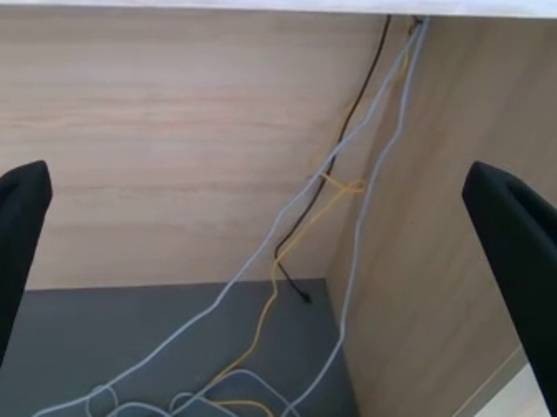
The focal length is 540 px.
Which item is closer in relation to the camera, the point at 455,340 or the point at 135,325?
the point at 455,340

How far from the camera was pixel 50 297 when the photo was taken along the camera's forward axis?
119.7 cm

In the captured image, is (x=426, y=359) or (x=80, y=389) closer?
(x=426, y=359)

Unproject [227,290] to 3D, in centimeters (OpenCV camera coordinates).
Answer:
(-12.1, 19.3, 128.0)

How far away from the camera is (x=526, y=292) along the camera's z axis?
0.113 meters

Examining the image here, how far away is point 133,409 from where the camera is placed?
1.095m

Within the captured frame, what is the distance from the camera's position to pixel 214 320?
4.042 ft

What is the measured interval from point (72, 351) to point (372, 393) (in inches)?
24.78

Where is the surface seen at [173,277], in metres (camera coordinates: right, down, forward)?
(-0.247, 0.162, 1.259)

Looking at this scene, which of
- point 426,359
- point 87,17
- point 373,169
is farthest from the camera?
point 373,169

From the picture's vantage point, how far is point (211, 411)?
3.685ft

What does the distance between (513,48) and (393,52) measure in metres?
0.235

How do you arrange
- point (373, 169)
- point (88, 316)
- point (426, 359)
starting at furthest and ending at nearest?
point (88, 316) > point (373, 169) > point (426, 359)

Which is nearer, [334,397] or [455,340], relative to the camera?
[455,340]

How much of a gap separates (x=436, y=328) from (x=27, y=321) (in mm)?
850

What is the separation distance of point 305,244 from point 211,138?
37.6cm

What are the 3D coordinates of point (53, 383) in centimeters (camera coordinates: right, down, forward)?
(-46.7, 36.4, 109.5)

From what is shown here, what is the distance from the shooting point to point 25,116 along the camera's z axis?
0.873m

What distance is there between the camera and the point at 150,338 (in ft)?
3.885

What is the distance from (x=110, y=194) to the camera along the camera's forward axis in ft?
3.432

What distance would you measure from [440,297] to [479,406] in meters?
0.160

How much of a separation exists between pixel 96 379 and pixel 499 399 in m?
0.765

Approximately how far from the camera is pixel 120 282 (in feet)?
4.071
